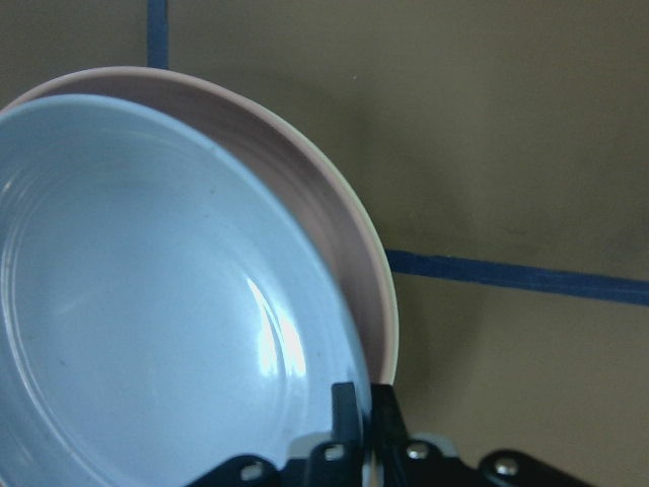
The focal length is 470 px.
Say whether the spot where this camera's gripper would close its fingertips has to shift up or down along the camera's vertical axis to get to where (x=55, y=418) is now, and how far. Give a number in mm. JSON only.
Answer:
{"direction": "down", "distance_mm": 23}

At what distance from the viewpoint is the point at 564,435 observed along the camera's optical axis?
20.2cm

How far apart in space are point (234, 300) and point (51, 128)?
0.095 meters

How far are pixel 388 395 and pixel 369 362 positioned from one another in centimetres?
4.7

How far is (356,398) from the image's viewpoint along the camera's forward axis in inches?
5.74

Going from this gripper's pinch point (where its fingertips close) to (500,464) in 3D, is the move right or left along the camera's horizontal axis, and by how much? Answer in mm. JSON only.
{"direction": "right", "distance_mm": 28}

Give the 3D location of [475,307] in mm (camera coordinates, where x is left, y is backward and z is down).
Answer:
(-61, -199, 29)

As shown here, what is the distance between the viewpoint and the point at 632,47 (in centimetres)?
16.6

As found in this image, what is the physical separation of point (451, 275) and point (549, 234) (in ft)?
0.135

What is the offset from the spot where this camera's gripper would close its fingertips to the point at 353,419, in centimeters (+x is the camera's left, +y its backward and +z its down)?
(0.4, 2.7, -0.9)

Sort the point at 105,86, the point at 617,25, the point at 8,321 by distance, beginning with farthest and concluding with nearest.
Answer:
1. the point at 8,321
2. the point at 105,86
3. the point at 617,25

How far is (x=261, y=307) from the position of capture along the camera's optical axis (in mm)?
178

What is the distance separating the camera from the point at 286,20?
0.626 feet

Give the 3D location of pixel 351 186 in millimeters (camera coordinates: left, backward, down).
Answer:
(-9, -199, -23)

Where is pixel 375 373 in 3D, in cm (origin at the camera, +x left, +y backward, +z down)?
(-1.9, -19.6, 5.6)

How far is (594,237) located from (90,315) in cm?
21.6

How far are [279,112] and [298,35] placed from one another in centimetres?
3.2

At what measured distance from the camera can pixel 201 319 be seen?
0.639 ft

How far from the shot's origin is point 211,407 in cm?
19.2

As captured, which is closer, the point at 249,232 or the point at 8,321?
the point at 249,232

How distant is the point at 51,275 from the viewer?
8.24 inches

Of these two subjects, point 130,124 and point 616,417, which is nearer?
point 130,124

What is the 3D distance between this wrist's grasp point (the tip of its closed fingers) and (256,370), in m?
0.047

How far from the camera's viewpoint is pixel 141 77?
18.6cm

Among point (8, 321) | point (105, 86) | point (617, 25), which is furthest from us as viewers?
point (8, 321)

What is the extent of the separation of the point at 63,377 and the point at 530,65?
24.2cm
